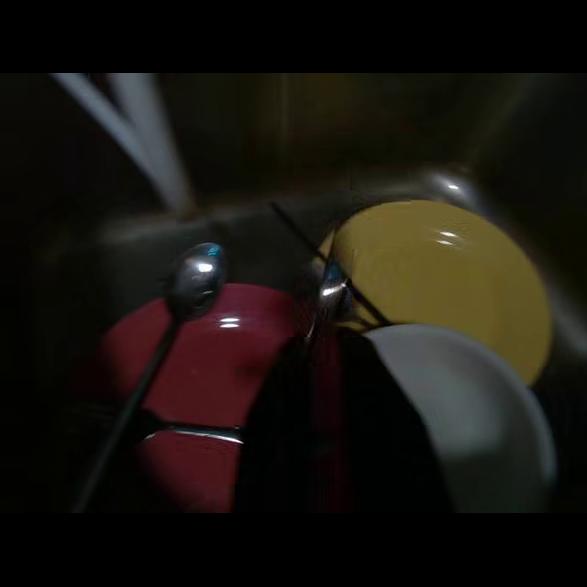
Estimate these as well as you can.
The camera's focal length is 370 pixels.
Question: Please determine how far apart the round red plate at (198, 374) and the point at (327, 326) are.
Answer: 169 mm

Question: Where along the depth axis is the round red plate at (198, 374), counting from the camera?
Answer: 252 mm

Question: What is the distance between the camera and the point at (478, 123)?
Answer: 376 mm

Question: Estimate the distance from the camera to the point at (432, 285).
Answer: 311 mm

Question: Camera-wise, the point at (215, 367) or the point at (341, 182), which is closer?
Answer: The point at (215, 367)

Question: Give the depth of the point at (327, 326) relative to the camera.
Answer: 108 mm

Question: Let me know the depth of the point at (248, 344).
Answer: 266 mm

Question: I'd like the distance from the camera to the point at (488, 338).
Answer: 285 mm

